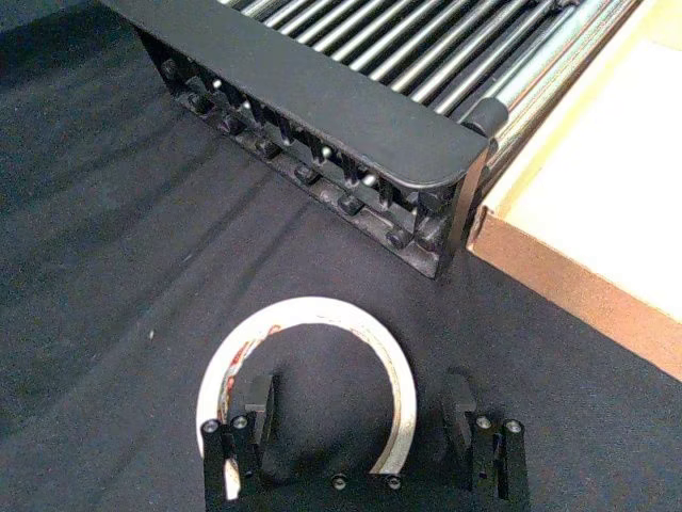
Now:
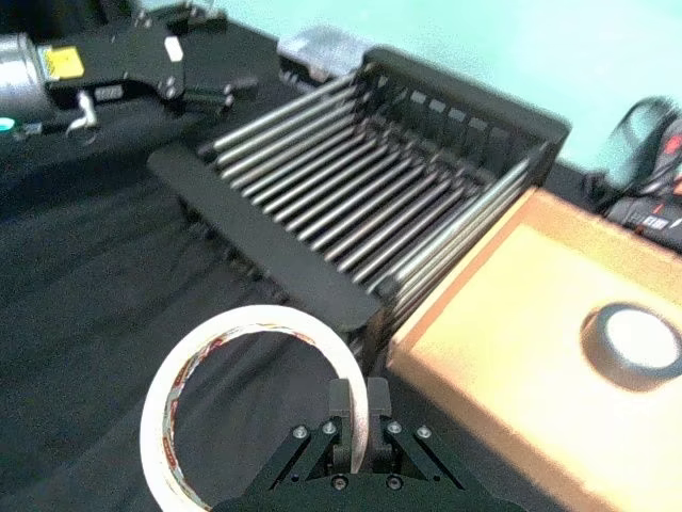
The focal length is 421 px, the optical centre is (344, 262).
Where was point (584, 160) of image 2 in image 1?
out of view
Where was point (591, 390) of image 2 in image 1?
out of view
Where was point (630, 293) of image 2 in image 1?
out of view
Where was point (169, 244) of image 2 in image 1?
[151, 125]
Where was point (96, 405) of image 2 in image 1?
[74, 339]
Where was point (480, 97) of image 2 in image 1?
out of view
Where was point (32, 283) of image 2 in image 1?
out of view
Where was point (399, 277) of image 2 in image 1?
[502, 102]
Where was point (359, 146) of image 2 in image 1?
out of view
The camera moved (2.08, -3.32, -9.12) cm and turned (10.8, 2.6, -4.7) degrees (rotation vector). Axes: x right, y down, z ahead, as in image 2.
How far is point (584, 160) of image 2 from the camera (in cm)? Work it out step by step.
Match in image 1: out of view, so can't triangulate
Depth ≈ 43.9 cm
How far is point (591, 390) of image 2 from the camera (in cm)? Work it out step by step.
Match in image 1: out of view, so can't triangulate
Depth ≈ 28.9 cm
